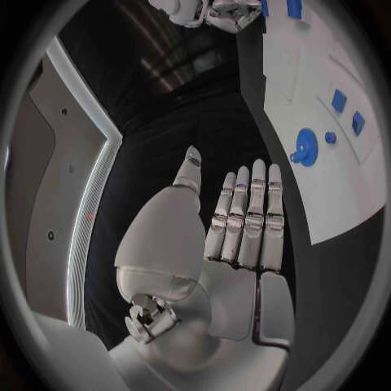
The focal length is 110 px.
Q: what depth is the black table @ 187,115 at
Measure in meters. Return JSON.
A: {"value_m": 1.097}
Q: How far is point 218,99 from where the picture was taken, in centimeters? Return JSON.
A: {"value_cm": 100.3}
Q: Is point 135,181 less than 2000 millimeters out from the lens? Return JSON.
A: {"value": true}
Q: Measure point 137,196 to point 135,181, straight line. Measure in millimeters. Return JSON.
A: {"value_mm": 173}
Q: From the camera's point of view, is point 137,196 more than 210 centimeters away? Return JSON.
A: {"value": false}
